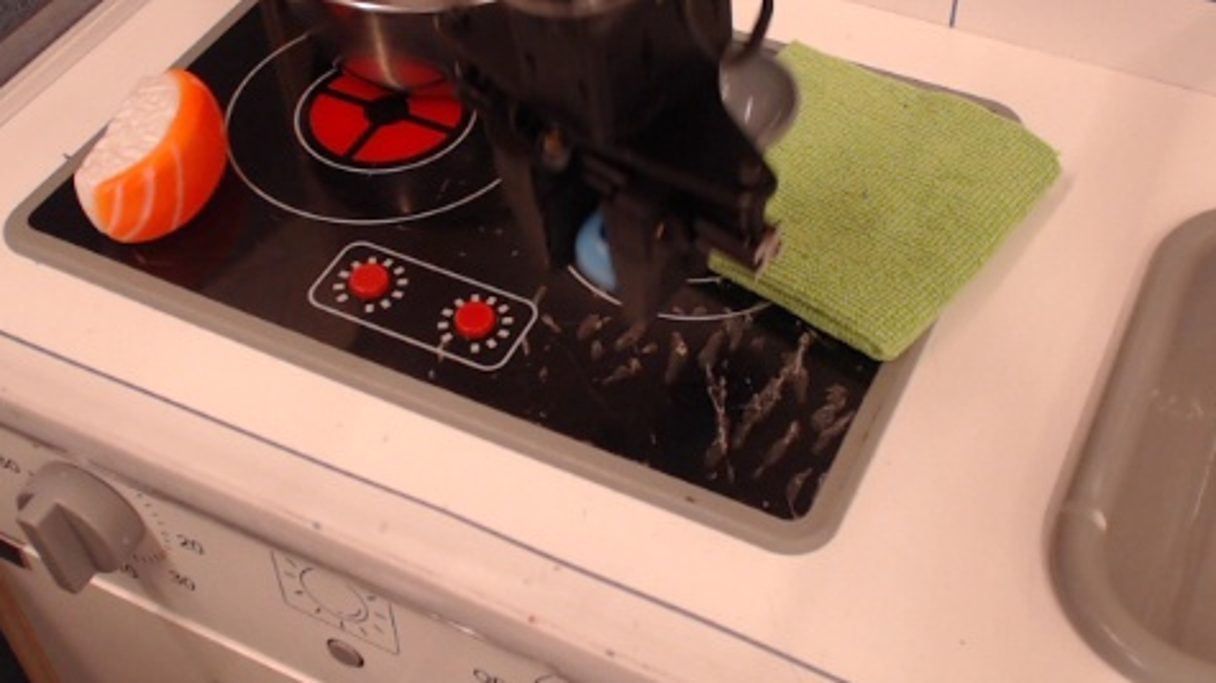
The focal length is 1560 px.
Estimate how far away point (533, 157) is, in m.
0.389
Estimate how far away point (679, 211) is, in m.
0.370
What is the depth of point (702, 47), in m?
0.370
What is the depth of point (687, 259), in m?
0.406
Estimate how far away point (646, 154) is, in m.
0.356
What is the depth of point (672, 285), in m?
0.406
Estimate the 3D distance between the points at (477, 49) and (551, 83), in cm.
3.3
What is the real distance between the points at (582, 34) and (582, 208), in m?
0.091
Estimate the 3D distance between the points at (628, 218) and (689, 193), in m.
0.016
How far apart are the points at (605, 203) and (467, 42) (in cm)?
6.6
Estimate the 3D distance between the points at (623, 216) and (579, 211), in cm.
4.9
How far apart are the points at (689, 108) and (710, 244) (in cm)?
3.3
